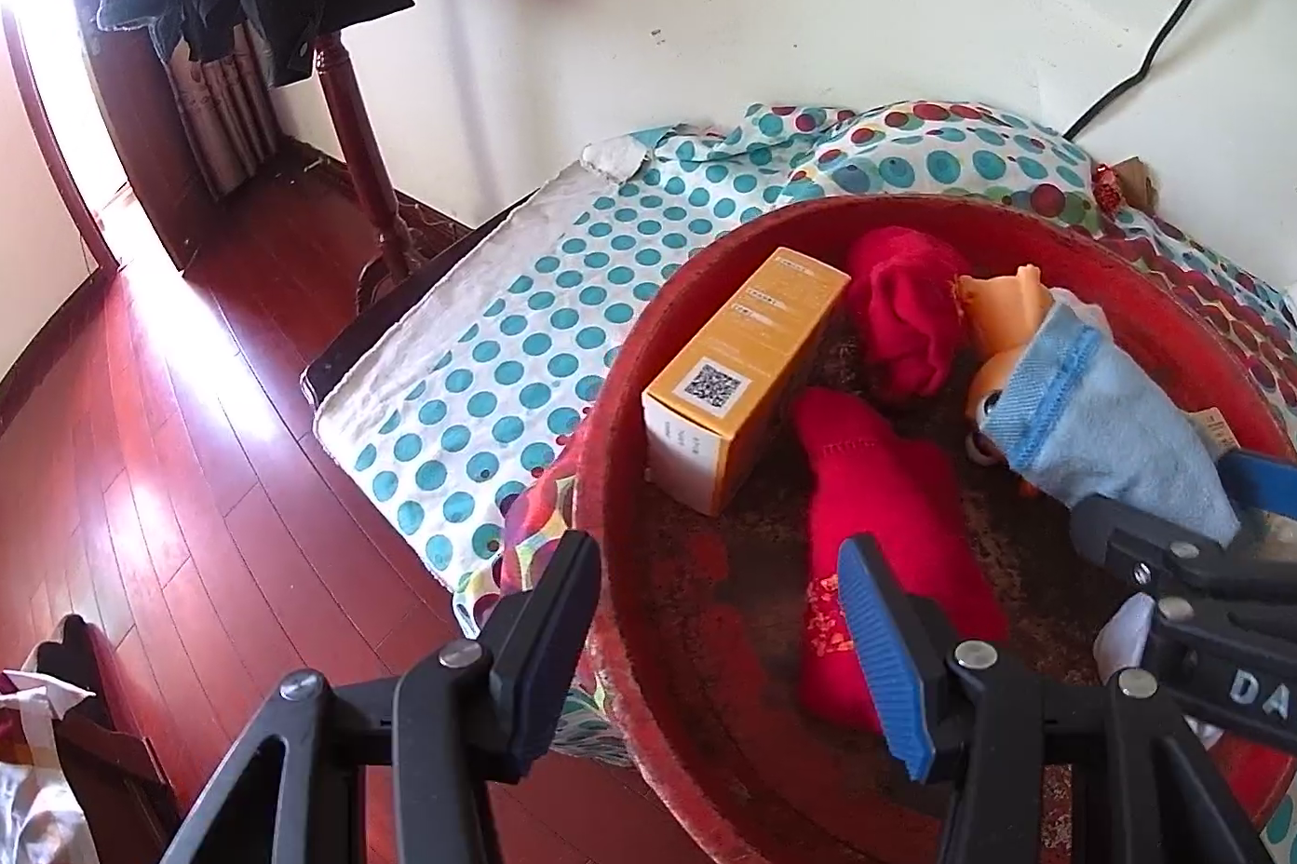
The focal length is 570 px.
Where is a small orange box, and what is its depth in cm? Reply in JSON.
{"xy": [713, 404], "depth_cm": 16.7}
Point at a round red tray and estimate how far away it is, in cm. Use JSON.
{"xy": [801, 807], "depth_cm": 13.7}
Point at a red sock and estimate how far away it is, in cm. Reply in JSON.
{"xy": [878, 484], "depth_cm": 15.8}
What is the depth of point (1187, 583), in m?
0.104
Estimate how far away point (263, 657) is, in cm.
64.6
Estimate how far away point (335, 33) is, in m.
0.590
